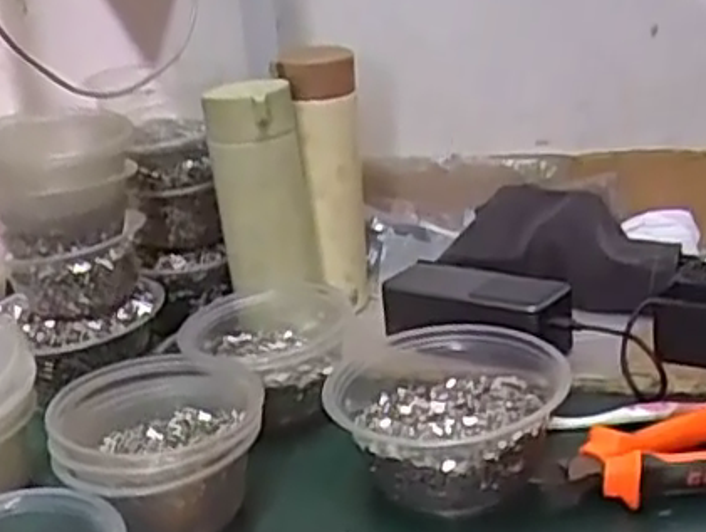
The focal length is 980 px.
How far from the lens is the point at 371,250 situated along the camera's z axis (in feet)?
2.72

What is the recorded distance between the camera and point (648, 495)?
0.51 m

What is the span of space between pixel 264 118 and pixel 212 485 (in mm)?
269

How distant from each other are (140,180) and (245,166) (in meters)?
0.11

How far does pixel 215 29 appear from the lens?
79.8 centimetres

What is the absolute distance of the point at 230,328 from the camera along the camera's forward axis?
689 millimetres

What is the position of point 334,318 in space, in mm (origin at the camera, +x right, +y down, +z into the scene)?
(-13, 37, 698)

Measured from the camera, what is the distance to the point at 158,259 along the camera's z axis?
0.77m

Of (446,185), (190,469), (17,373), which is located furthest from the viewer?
(446,185)

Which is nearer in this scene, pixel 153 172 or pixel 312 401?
pixel 312 401

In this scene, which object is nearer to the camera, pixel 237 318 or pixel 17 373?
pixel 17 373

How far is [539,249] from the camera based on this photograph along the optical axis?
0.72 m

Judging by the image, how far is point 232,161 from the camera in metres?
0.68

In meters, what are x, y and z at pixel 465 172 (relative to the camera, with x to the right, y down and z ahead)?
(0.095, -0.079, 0.838)

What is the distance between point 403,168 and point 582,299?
21.2cm

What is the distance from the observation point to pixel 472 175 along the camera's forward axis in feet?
2.75

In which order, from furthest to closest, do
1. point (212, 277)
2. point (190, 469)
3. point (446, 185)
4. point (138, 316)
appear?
point (446, 185)
point (212, 277)
point (138, 316)
point (190, 469)

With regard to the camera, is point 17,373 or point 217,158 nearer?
point 17,373

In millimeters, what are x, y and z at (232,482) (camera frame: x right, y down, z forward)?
(-65, 117, 522)

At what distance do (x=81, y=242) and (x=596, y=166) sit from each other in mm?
411

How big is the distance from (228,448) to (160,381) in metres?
0.09

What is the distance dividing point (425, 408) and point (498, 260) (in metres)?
0.20

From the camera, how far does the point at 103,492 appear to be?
48.9 cm
